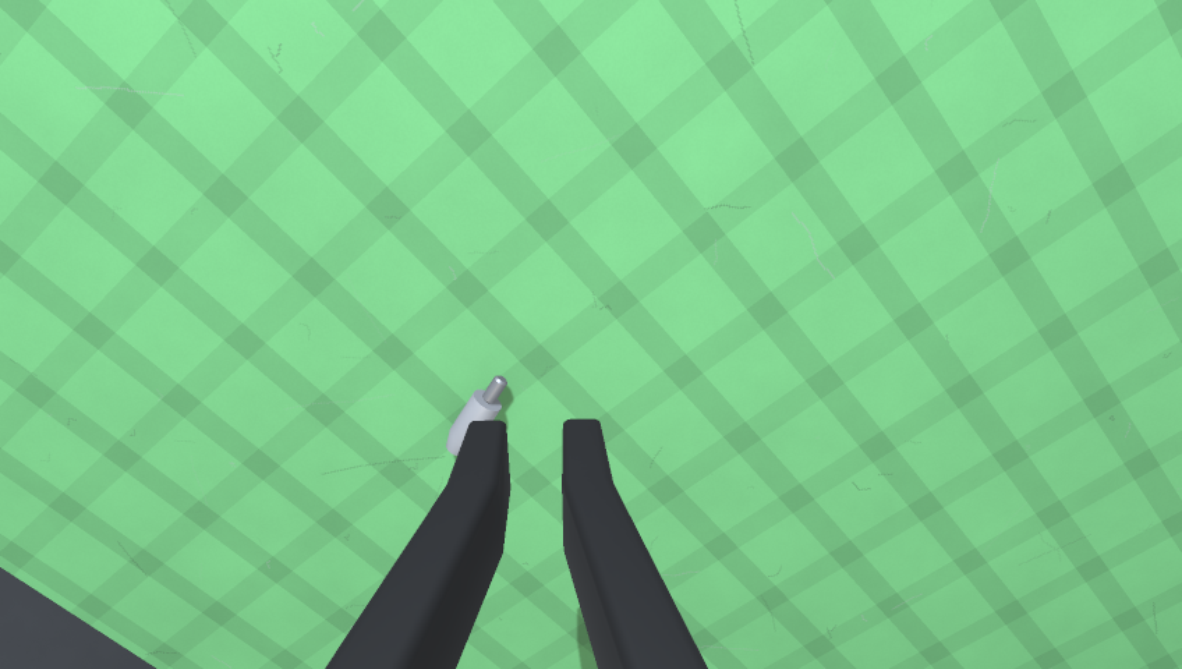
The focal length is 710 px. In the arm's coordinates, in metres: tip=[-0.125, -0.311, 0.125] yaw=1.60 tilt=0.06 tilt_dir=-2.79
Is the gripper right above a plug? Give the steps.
Plug: pixel (476, 410)
Going straight down, the gripper lands at: (553, 308)
Error right in the picture ≈ -0.030 m
Error up in the picture ≈ -0.036 m
Picture right, in the arm's axes = (cos(yaw), sin(yaw)) = (cos(1.60), sin(1.60)) = (-0.029, 1.000)
Picture up, in the arm's axes = (-sin(yaw), cos(yaw)) = (-1.000, -0.029)
Move = error right · picture right + error up · picture up = -0.030 · (-0.029, 1.000) + (-0.036) · (-1.000, -0.029) = (0.037, -0.029) m
New position = tip + move = (-0.125, -0.311) + (0.037, -0.029) = (-0.088, -0.340) m
Length of the move = √(0.037² + (-0.029)²) = 0.047 m
Lined up (within 0.02 m)? 0.047 ≥ 0.02, so no
